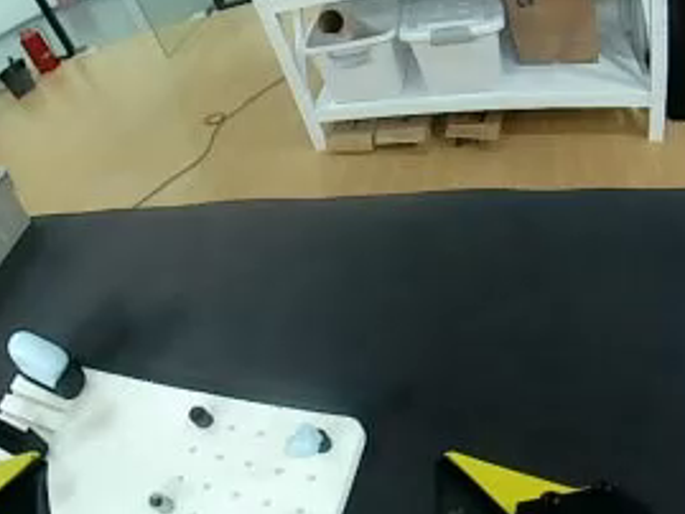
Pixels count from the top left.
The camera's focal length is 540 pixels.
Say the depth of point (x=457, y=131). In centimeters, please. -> 163
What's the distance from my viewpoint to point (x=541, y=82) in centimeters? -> 149
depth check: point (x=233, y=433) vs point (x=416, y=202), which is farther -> point (x=416, y=202)
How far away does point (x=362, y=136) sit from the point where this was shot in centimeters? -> 177
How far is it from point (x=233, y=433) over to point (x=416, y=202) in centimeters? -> 22
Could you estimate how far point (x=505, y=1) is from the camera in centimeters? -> 142
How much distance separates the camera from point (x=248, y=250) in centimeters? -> 43
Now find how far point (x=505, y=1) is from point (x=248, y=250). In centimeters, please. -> 137
